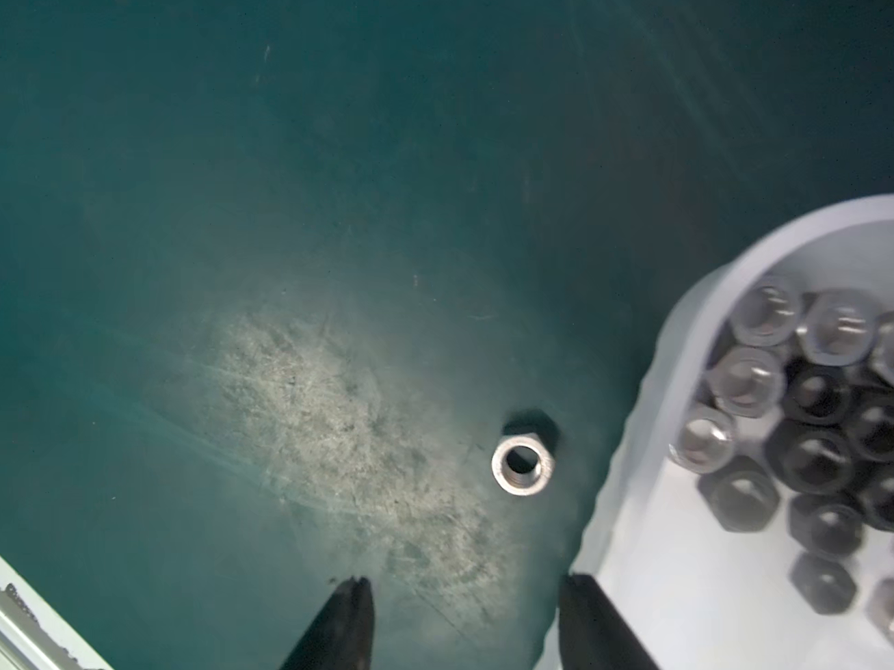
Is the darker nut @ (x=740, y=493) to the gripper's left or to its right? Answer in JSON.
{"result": "right"}
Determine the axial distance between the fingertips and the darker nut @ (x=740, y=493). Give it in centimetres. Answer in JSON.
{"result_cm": 7.6}
